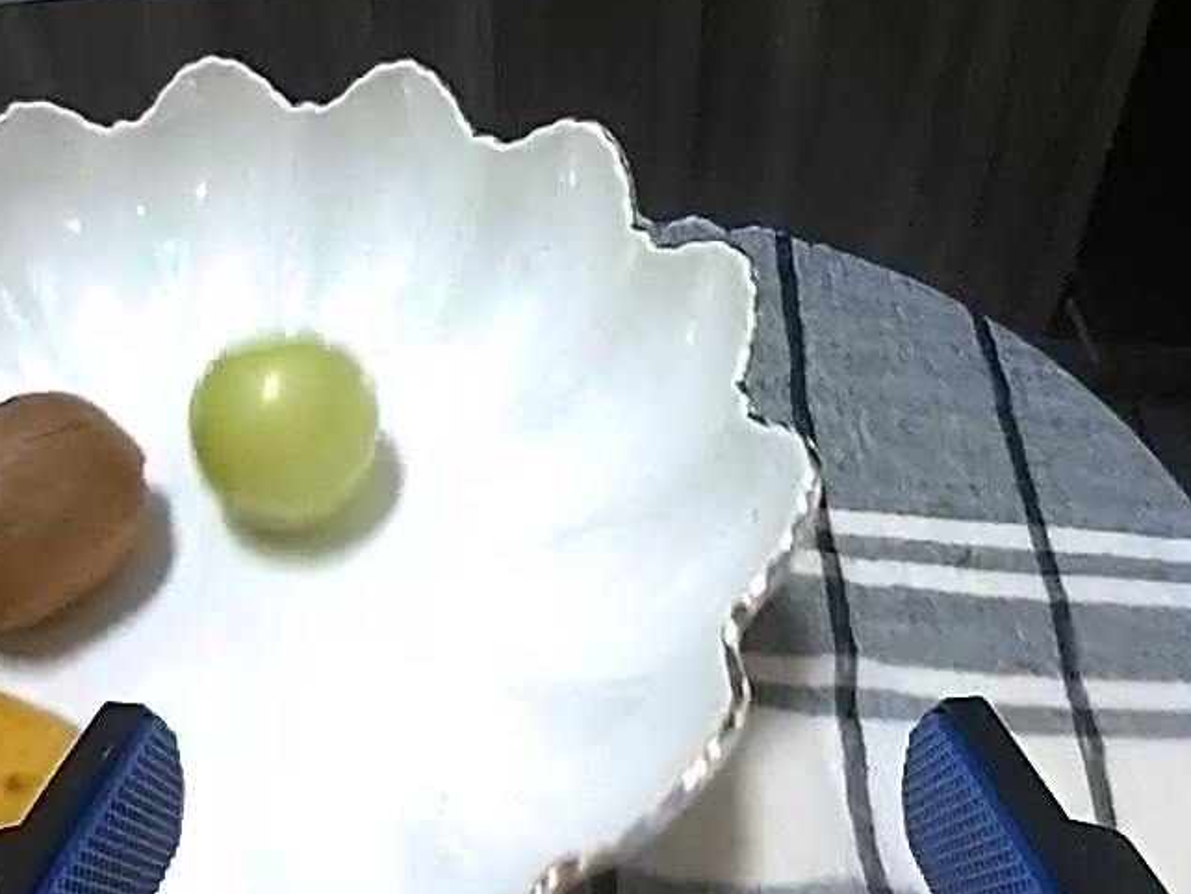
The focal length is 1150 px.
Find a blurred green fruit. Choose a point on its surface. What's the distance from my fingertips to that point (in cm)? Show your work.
Where the fingertips would meet: pixel (550, 719), depth ≈ 12.9 cm
Blurred green fruit: pixel (281, 429), depth ≈ 26.7 cm
Forward = object depth - fingertip depth = 26.7 - 12.9 = 13.8 cm
Right of the fingertips ≈ -6.3 cm
Down from the fingertips ≈ -3.0 cm
Straight-line distance = √(forward² + right² + down²) = √(13.8² + (-6.3)² + (-3.0)²) = 15.5 cm
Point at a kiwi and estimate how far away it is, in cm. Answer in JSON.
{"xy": [26, 512], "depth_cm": 24.5}
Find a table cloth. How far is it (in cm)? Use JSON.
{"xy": [987, 613], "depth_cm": 28.3}
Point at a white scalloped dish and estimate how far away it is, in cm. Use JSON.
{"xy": [524, 761], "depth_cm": 24.3}
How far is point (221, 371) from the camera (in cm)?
27.3
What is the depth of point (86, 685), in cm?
26.5
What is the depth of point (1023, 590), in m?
0.29
